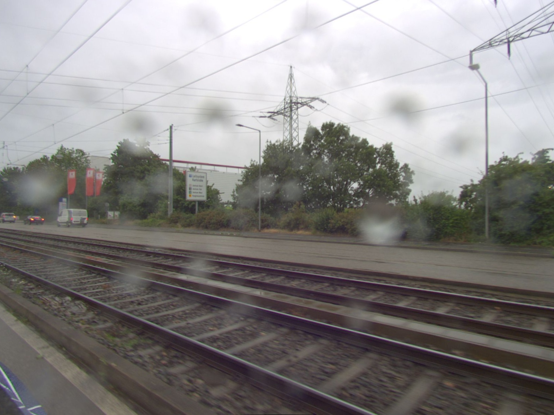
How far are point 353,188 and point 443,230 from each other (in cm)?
1594

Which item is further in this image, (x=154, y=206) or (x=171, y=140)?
(x=154, y=206)

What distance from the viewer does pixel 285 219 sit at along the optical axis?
92.8 ft

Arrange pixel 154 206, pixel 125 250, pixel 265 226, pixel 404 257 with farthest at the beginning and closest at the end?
pixel 154 206, pixel 265 226, pixel 125 250, pixel 404 257

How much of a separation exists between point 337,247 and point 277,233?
10.5 metres

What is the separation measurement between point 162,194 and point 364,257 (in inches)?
1491

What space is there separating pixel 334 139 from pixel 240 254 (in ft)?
74.9

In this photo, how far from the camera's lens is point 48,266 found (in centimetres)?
1100

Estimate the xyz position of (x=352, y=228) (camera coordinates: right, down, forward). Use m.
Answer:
(5.12, 1.35, 23.39)

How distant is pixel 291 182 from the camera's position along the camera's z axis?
33957 mm

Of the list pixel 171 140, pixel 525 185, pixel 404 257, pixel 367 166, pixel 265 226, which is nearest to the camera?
pixel 404 257

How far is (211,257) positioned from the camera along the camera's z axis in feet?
40.3

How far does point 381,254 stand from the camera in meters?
14.7

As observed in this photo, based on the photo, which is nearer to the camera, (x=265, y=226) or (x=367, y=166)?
(x=265, y=226)

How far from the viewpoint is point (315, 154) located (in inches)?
1427

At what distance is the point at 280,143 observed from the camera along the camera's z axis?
127ft

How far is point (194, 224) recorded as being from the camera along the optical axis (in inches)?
1422

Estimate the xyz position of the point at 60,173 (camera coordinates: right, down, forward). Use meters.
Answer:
(-42.89, -6.47, 68.71)

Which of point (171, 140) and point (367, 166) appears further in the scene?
point (171, 140)

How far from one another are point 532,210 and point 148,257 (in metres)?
18.1

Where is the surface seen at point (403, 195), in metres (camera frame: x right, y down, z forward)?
(12.52, -1.16, 33.93)

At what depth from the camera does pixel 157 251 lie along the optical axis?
48.4 feet

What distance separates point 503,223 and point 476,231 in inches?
69.5
